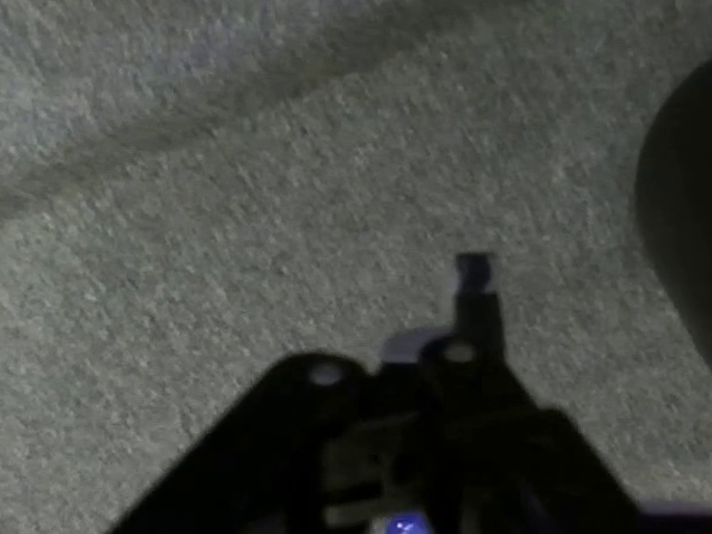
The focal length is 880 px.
please estimate depth for point 545,56
1) 23 cm
2) 43 cm
3) 12 cm
4) 7 cm
Answer: 1
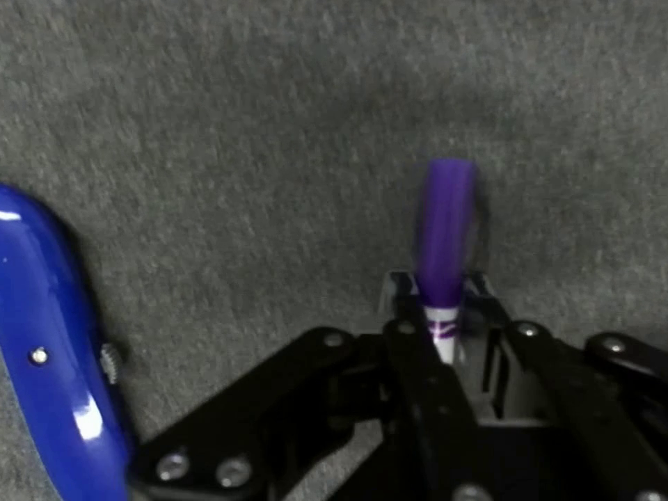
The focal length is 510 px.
please estimate depth for point 320,225
1) 154 cm
2) 17 cm
3) 35 cm
4) 74 cm
Answer: 2
